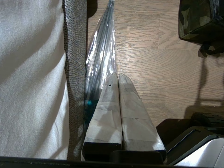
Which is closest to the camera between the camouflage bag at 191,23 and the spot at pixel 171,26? The camouflage bag at 191,23
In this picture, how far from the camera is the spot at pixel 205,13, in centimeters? 44.0 cm
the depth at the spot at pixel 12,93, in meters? 0.113 m
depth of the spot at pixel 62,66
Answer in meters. 0.214 m
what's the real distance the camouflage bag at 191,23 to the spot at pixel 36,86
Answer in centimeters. 52.1 cm
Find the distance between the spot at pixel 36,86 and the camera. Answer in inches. 6.0 in
